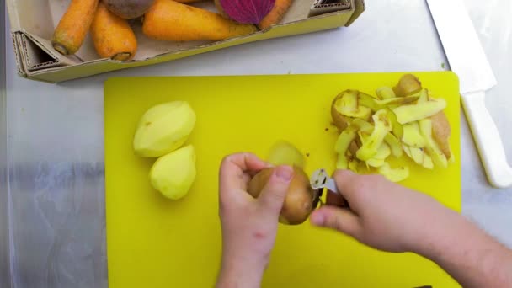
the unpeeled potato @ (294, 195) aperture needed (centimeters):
5.9
